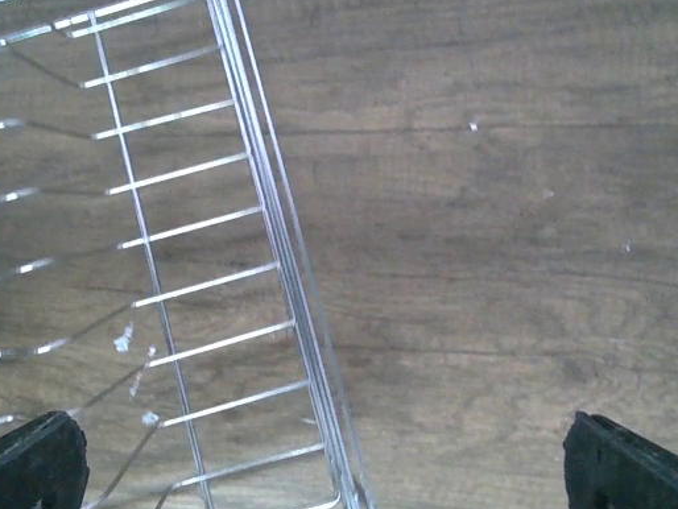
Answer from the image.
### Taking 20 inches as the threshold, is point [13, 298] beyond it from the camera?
No

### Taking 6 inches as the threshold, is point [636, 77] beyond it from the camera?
Yes

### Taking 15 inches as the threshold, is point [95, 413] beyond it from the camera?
No

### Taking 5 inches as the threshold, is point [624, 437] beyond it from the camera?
No

